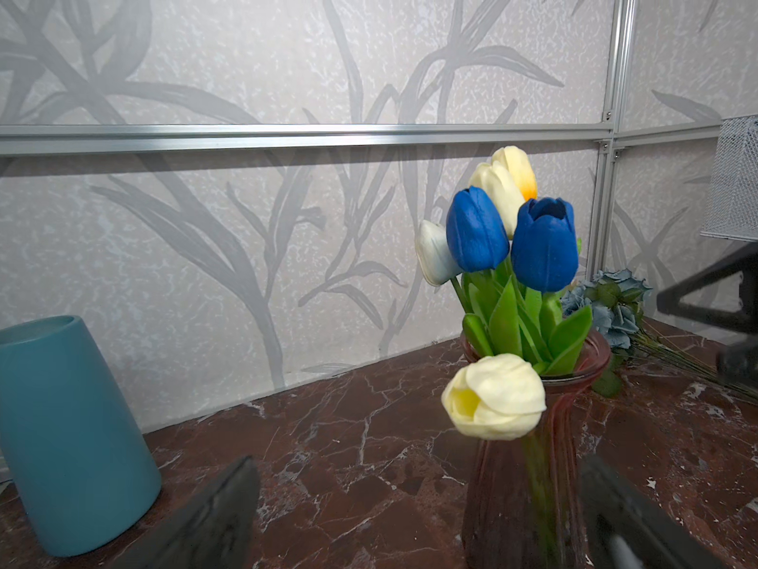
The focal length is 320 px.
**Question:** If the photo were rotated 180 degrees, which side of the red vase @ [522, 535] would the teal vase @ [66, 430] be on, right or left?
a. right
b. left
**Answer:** a

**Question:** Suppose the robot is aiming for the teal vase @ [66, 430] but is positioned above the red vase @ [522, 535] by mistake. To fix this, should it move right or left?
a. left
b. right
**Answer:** a

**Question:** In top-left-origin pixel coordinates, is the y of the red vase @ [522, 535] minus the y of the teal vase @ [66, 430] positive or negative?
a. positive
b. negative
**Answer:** a

